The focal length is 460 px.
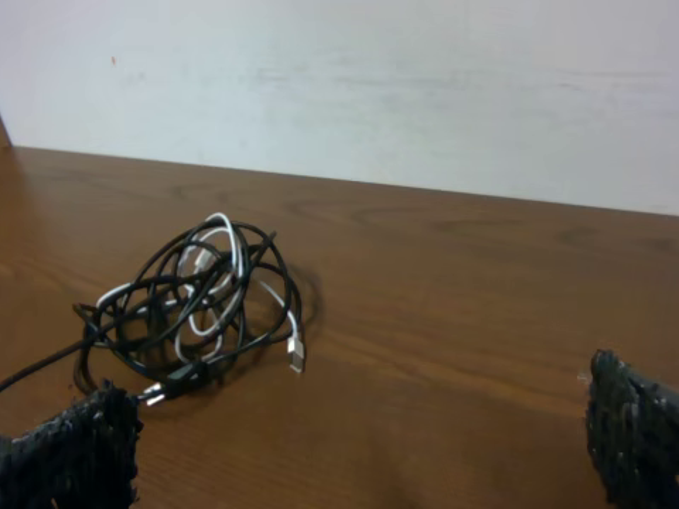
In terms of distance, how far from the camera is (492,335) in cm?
36.2

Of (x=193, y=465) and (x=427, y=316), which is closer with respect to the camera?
(x=193, y=465)

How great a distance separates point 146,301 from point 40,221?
0.357 m

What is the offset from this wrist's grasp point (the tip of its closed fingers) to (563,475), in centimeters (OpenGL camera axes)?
(12.6, -9.1, -16.1)

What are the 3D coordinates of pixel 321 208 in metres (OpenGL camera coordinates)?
(-0.022, 0.059, -0.586)

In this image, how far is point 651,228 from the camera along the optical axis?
1.615ft

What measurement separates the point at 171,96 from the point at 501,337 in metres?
0.621

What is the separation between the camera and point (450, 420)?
0.966ft

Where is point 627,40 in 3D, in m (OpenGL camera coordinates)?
(0.296, 0.221, -0.462)

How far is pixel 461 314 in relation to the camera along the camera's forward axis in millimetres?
387

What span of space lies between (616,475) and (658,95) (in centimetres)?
52.9

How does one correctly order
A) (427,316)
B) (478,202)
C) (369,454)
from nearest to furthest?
(369,454)
(427,316)
(478,202)

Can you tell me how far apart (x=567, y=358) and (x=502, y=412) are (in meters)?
0.077

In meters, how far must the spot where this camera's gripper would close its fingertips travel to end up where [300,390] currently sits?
0.240

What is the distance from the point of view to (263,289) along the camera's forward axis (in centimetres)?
43.8

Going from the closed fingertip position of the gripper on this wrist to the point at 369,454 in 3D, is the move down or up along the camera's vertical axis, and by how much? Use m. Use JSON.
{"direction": "down", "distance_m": 0.086}

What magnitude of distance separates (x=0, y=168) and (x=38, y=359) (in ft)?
2.035

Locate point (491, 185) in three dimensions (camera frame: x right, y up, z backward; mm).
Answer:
(196, 88, -586)

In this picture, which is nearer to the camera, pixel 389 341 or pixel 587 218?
pixel 389 341

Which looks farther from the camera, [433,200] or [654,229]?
[433,200]

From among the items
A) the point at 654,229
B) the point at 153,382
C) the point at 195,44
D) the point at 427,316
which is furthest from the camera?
the point at 195,44

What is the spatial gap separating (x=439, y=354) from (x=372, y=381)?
0.189 ft

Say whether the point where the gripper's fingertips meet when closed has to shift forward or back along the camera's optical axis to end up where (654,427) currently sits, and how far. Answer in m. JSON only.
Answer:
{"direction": "back", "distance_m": 0.023}

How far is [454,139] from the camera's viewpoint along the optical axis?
0.577 meters

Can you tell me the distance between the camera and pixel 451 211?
559 millimetres

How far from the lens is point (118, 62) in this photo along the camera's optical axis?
738 millimetres

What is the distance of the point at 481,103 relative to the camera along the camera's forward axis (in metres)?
0.545
